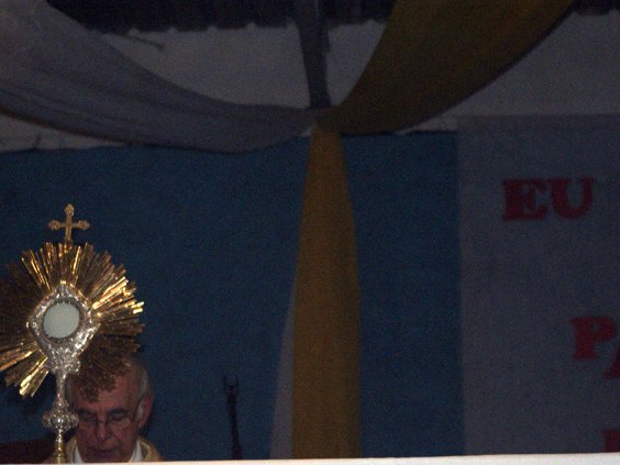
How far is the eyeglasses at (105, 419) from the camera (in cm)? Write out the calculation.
Edges: (77, 419), (135, 417)
Real size ≈ 12.4 cm
Size in pixels = √((135 - 77)² + (419 - 417)²) = 58 px
Focal length ≈ 2530 px
Distance = focal length × real size / size in pixels = 2530 × 12.4 / 58 = 540.9 cm
